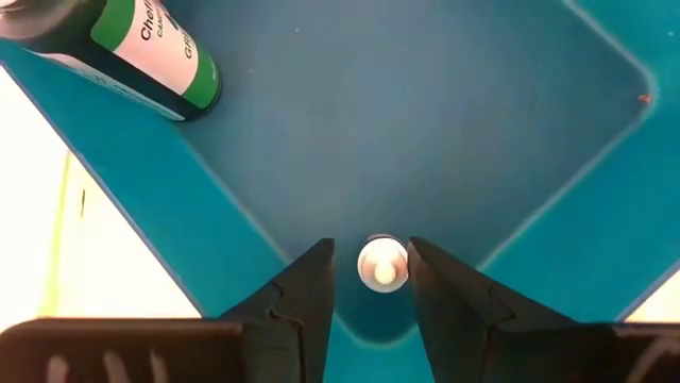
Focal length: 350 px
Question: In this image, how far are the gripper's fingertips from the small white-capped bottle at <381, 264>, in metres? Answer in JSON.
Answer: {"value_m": 0.004}

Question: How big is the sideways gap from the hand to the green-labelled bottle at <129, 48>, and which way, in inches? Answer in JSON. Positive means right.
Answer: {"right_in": -2.9}

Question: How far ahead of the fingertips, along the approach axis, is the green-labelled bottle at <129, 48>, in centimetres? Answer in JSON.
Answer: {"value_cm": 1.4}

